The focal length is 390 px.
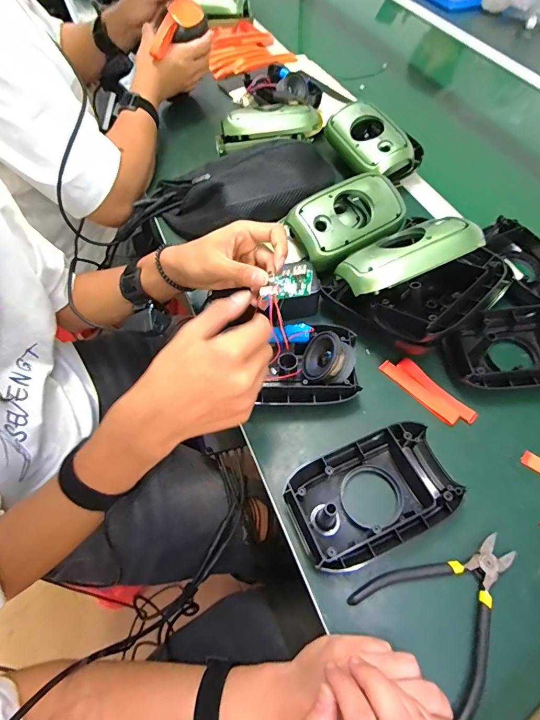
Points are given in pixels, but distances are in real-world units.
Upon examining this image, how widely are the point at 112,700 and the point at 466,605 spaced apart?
319 millimetres

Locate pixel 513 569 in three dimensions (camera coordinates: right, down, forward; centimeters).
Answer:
(21.7, 18.7, 34.4)

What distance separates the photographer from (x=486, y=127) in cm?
105.2

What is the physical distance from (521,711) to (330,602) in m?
0.158

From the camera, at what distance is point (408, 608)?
1.098 feet

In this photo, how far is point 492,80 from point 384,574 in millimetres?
1248

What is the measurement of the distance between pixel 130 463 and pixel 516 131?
1281 millimetres

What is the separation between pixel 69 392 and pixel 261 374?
39.6cm

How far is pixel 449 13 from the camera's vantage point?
3.328 ft

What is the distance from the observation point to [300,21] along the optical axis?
1.455 metres

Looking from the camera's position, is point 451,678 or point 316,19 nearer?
point 451,678

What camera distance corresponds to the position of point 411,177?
25.15 inches

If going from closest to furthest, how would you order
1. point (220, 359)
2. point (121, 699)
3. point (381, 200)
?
1. point (220, 359)
2. point (121, 699)
3. point (381, 200)

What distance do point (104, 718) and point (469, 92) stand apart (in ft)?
4.766

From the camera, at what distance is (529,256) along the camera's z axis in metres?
0.535

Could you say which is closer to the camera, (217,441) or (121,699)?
(121,699)

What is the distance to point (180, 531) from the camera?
517 millimetres

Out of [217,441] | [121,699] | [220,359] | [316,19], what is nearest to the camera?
[220,359]

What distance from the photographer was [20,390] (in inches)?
19.29

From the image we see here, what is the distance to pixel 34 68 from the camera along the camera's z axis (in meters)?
0.519

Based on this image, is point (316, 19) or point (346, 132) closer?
point (346, 132)

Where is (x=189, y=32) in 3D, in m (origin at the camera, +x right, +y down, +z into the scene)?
(-0.138, -0.561, 0.660)

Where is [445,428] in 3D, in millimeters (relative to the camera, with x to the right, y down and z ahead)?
(191, 75, 421)
